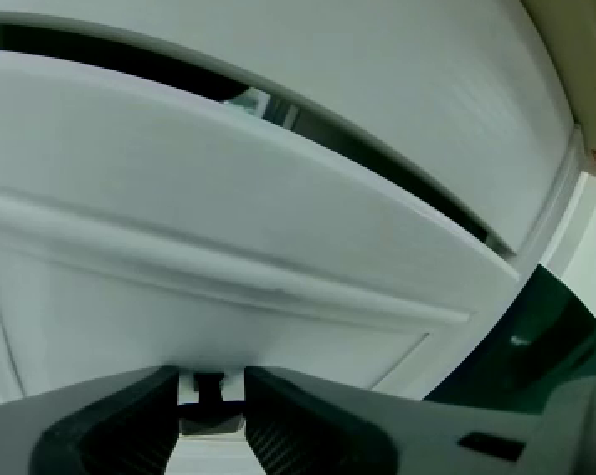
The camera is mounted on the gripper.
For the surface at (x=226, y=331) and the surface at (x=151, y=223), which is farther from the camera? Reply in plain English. The farther one is the surface at (x=226, y=331).
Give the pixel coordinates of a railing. I can't find the railing in this picture.
